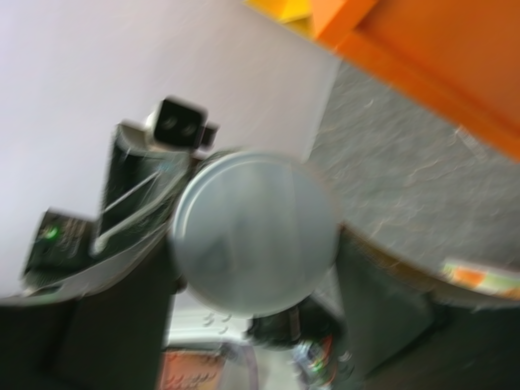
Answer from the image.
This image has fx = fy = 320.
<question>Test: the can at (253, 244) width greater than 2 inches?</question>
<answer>Yes</answer>
